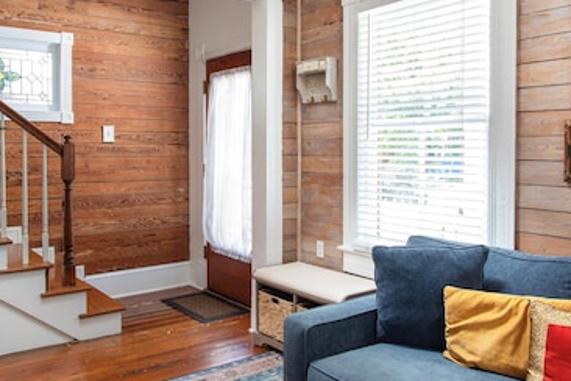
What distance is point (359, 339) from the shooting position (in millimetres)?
2377

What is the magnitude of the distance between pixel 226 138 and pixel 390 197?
1873 mm

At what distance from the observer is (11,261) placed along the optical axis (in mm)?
3571

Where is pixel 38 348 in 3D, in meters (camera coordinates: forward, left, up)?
(3.52, 1.61, -1.03)

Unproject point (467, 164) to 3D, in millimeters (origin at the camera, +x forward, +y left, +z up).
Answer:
(2824, -919, 135)

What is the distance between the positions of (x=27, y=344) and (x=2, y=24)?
243 cm

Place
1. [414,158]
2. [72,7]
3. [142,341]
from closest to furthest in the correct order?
[414,158] → [142,341] → [72,7]

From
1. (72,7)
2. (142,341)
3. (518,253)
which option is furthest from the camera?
(72,7)

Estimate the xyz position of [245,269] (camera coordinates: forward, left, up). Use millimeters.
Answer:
(4549, 336, -648)

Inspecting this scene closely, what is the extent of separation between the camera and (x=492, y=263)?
94.7 inches

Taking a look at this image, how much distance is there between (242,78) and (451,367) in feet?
9.83

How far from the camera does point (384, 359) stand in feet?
7.15

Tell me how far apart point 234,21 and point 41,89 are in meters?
1.70

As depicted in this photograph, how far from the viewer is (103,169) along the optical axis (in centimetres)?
471

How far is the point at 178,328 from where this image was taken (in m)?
4.00

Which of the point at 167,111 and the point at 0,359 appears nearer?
the point at 0,359

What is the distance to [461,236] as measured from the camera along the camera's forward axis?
9.45ft

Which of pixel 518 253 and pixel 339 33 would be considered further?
pixel 339 33

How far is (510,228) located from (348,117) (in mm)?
1216

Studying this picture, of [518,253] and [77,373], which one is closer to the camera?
[518,253]

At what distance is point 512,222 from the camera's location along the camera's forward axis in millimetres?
2651

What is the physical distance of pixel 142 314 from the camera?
14.2ft

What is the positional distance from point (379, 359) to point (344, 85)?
185 cm
